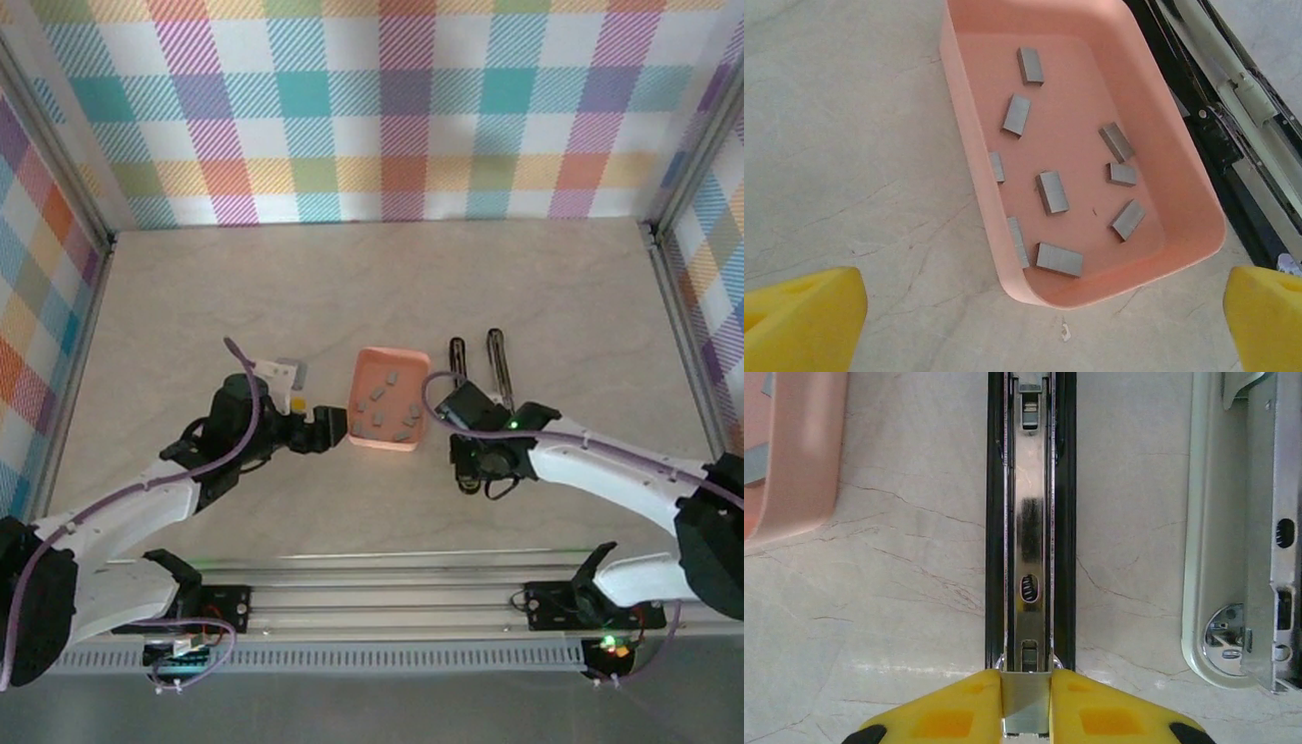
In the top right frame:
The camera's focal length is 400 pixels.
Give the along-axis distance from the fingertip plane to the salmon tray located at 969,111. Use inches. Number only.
4.4
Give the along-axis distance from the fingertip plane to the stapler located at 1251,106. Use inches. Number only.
9.8
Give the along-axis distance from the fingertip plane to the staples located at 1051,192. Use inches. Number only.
4.9
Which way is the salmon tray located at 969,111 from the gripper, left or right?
left
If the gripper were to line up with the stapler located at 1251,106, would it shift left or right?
right
